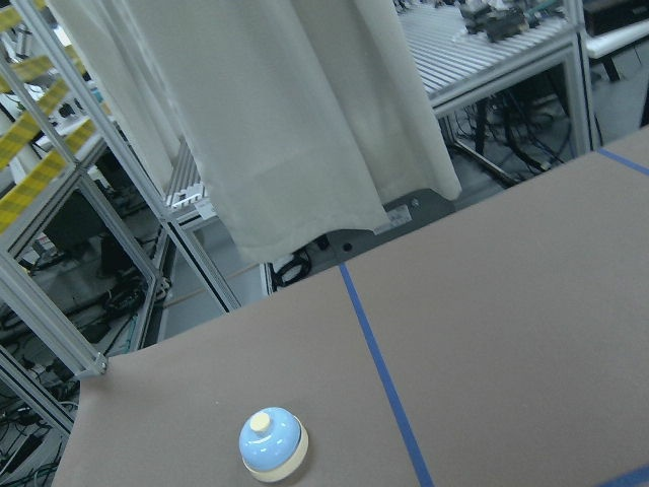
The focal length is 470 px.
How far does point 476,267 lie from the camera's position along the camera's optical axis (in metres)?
0.573

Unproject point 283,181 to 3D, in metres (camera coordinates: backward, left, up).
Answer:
(-1.216, 0.106, 0.166)

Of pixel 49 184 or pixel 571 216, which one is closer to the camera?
pixel 571 216

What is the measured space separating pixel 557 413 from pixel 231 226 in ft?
3.196

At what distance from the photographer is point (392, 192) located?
127.9 centimetres

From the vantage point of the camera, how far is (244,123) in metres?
1.135

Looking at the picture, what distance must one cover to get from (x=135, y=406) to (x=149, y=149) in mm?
944

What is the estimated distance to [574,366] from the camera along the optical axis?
0.417 m

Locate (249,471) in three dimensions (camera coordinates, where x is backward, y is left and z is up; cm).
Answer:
(-46.1, 7.3, -22.1)

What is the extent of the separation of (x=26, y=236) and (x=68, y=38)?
838 mm

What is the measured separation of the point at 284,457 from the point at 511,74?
113.0cm

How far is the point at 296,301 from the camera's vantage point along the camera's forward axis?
656mm

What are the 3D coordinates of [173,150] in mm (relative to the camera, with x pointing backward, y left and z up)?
(-1669, 534, 336)

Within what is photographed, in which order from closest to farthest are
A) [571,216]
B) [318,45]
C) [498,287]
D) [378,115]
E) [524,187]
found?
[498,287] < [571,216] < [524,187] < [318,45] < [378,115]

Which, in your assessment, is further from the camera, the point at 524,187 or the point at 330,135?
the point at 330,135

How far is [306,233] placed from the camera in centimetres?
128.8

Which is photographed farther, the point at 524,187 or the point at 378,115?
the point at 378,115

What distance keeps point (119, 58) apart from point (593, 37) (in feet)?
4.264

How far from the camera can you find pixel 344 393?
19.43 inches

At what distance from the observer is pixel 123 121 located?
1.251 meters

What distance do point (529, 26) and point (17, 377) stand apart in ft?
6.429

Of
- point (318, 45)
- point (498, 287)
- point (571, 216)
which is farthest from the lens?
point (318, 45)

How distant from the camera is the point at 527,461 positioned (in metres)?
0.367
